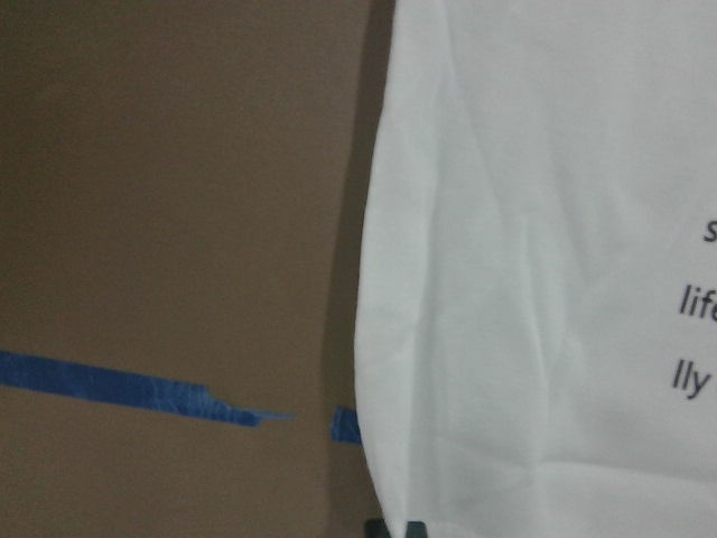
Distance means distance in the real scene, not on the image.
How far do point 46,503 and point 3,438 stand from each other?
22 mm

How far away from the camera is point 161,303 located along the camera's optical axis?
147mm

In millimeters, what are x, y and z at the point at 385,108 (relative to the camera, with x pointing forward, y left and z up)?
(145, -7, 46)

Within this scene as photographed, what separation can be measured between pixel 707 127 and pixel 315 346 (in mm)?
132

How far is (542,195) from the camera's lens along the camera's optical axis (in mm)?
151

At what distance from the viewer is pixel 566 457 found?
0.16 m

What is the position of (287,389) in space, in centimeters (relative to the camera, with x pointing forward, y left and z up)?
(15.2, 2.1, -3.4)

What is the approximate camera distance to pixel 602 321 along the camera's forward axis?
156mm

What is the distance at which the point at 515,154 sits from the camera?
0.15m

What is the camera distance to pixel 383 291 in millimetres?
149

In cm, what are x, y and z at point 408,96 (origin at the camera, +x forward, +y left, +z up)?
(14.5, -1.4, 4.9)

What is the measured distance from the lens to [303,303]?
5.90 inches

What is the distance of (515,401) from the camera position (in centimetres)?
15.5

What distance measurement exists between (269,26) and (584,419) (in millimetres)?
145

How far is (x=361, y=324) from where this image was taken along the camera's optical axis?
14.9 centimetres

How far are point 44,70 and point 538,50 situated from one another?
13.5 centimetres

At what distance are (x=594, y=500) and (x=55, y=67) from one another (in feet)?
0.65

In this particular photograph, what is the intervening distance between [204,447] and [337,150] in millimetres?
94
